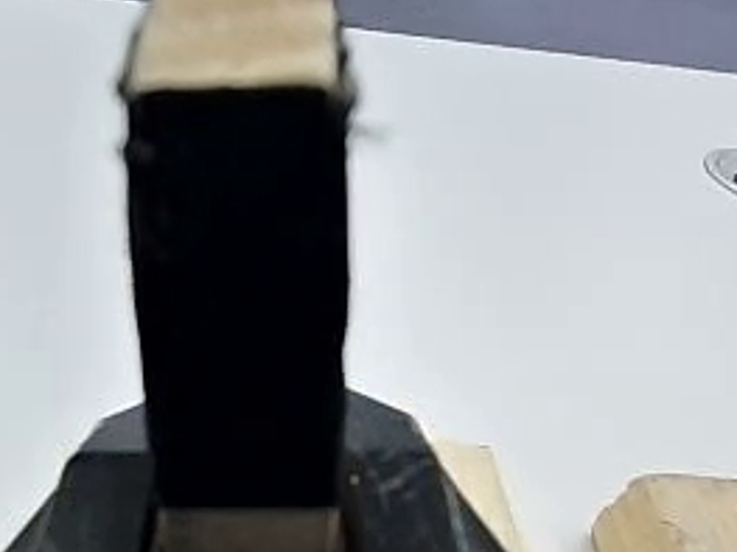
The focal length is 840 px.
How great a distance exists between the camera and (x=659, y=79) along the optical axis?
512 mm

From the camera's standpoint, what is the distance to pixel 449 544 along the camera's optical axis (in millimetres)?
66

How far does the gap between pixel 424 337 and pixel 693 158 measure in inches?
8.67

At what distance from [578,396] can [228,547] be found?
222 mm

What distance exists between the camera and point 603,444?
0.255m

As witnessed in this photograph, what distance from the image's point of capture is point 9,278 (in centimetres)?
25.5

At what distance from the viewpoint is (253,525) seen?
0.061m

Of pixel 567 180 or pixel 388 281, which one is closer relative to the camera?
pixel 388 281

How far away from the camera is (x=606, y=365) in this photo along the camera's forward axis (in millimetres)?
286

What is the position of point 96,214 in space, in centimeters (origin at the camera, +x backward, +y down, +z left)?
(-29.3, -2.2, 9.6)

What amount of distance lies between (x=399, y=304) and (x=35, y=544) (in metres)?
0.228

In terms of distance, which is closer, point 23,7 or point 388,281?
point 388,281

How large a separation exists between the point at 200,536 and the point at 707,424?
0.244m

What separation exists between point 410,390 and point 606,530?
0.223ft

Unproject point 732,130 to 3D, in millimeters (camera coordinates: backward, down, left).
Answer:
(-474, -73, -186)

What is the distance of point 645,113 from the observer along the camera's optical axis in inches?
18.47

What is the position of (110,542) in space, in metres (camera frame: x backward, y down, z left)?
(-0.065, 0.021, 0.021)

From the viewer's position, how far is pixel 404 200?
0.347 metres

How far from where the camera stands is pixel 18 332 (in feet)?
0.777

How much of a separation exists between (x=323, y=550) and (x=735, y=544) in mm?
162
